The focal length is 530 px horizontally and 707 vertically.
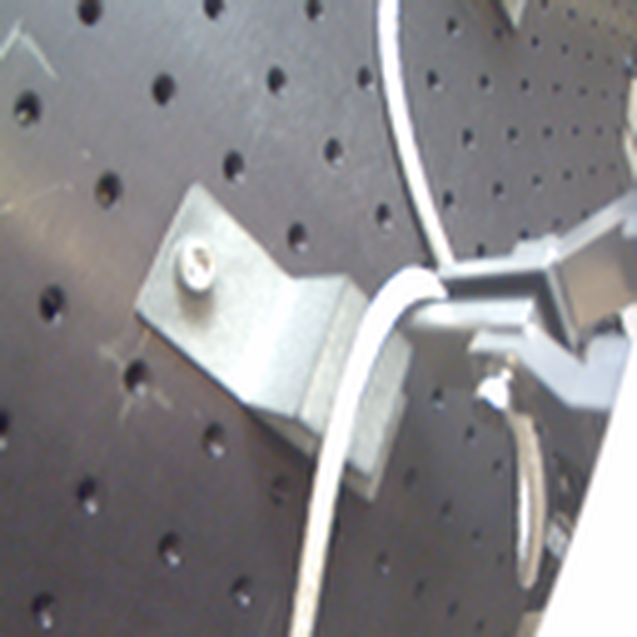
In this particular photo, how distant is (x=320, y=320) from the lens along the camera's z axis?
0.124 meters

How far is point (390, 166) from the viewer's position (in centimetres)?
17.1

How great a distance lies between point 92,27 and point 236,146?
0.045 meters

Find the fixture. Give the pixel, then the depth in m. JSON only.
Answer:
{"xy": [306, 335], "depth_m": 0.127}

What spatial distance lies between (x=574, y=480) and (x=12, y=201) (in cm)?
29.0

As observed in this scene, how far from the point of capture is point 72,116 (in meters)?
0.110

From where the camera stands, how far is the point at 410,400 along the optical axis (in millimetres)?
178

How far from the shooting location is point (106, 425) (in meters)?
0.116

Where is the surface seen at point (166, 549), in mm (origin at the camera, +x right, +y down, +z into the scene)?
(-42, 46, 130)

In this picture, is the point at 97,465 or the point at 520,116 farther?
the point at 520,116

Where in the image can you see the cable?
(350,385)

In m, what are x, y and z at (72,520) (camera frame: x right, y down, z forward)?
(-0.059, 0.035, 0.111)

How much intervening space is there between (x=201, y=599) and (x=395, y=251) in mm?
102

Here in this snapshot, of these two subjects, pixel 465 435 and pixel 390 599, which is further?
pixel 465 435

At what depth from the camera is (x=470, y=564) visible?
0.202m

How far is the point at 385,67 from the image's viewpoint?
6.54 inches

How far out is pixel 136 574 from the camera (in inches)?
4.74

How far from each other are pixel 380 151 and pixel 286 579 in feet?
0.347

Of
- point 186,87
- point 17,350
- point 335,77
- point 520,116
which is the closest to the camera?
point 17,350
